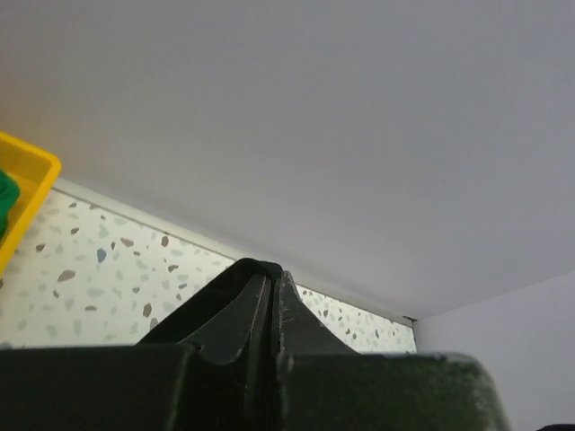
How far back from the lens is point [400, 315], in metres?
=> 0.959 m
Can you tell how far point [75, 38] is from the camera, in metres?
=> 0.345 m
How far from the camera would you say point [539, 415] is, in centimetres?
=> 72.9 cm
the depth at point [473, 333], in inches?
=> 35.1 in
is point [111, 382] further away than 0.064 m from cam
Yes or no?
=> no
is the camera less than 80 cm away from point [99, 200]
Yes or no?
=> yes
